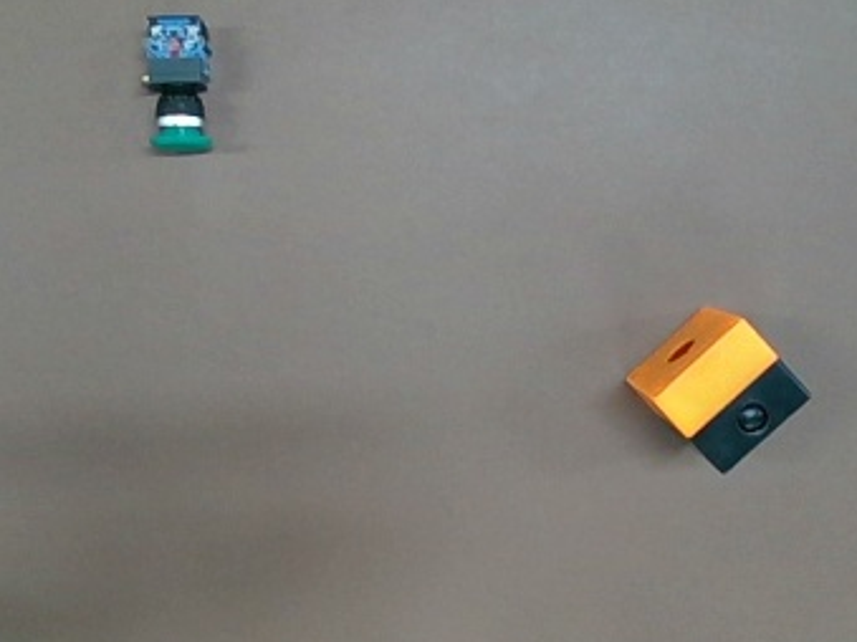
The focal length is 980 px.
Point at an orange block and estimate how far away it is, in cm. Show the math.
Pixel: (714, 355)
Edges: (658, 408), (749, 324)
Span in pixels = √((749 - 658)² + (408 - 324)²) = 124 px
Physical span ≈ 7.1 cm
Distance from the camera = focal length × physical span / span in pixels = 980 × 7.1 / 124 = 56.1 cm
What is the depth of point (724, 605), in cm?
66.9
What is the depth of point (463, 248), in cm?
63.2
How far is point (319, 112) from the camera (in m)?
0.62
